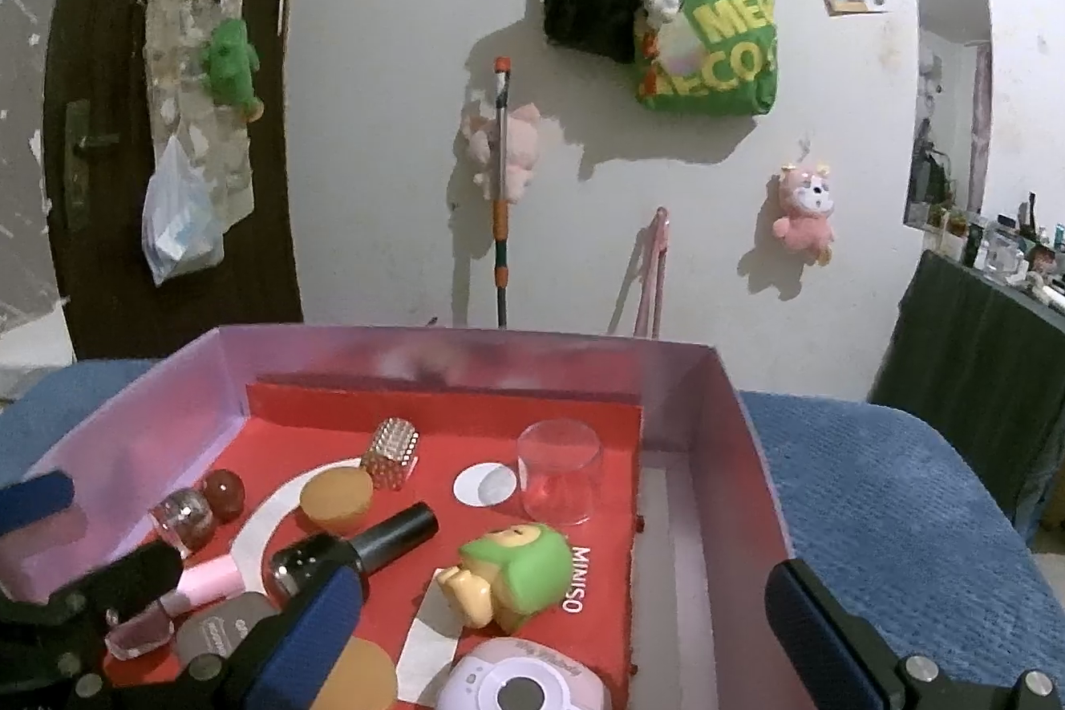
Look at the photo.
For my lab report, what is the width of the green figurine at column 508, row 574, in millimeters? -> approximately 32 millimeters
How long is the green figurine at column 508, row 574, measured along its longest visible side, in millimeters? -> approximately 47 millimeters
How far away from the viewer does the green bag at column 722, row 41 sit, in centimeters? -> approximately 75.1 centimeters
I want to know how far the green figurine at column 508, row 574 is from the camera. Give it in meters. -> approximately 0.156 meters
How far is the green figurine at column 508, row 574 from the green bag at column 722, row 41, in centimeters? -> approximately 108.7 centimeters
